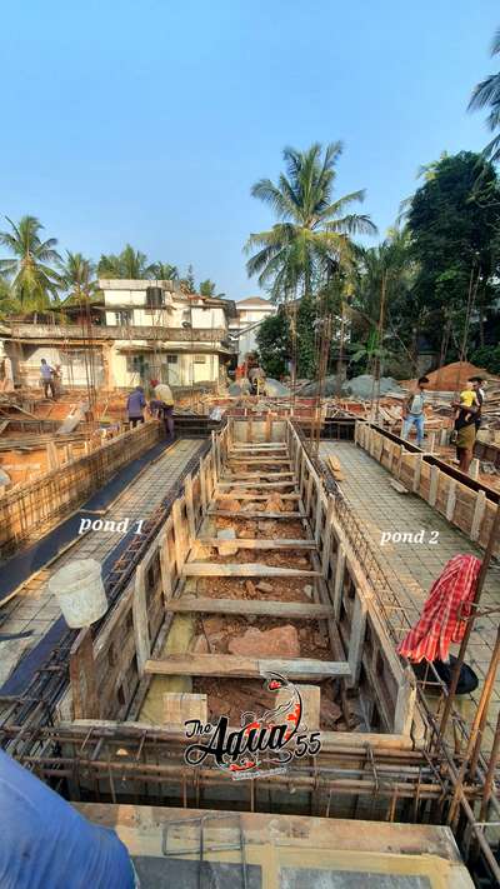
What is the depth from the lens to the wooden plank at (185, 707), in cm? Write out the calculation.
Edge pixels: (162, 709), (208, 709)
Physical span parallel to the image plane ≈ 31.4 cm
Span in pixels = 208 − 162 = 46 px
Focal length ≈ 400 px
Depth = focal length × physical span / span in pixels = 400 × 31.4 / 46 = 273.0 cm
